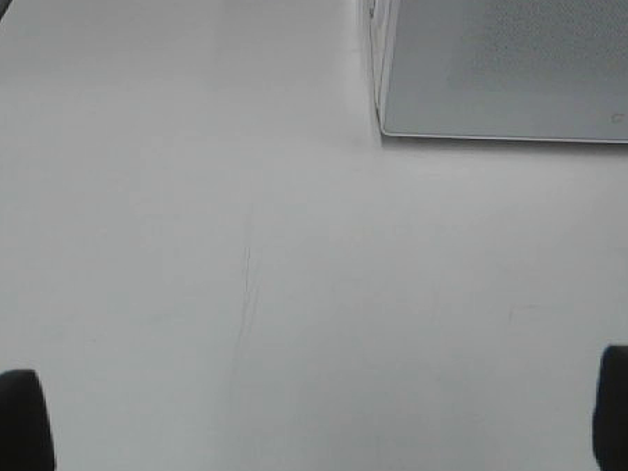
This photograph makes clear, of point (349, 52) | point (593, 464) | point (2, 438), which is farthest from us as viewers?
point (349, 52)

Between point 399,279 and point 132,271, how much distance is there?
17.8 cm

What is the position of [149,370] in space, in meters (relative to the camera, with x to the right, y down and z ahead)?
(-0.097, 0.080, 0.408)

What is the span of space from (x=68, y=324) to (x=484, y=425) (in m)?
0.258

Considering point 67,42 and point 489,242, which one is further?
point 67,42

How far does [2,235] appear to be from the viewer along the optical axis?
1.588 ft

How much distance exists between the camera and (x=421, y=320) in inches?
17.02

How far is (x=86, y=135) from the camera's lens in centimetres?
56.1

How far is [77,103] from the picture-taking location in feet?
1.939

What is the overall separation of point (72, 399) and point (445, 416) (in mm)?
212

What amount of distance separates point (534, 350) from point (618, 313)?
0.216 ft

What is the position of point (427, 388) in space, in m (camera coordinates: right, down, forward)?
(0.066, 0.089, 0.399)

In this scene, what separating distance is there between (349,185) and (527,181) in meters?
0.135

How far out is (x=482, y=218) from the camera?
1.616 feet

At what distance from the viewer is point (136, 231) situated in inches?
19.16

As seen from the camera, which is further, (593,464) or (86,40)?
(86,40)

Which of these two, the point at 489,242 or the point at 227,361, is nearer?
the point at 227,361

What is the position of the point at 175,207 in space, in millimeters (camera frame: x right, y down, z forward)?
(-101, -20, 503)

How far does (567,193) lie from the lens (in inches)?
20.10

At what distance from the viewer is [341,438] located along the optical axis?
37.8 centimetres

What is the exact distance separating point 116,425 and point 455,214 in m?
0.269

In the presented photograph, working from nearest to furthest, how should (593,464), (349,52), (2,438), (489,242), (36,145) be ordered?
(2,438) → (593,464) → (489,242) → (36,145) → (349,52)

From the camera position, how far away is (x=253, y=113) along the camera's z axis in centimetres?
58.1
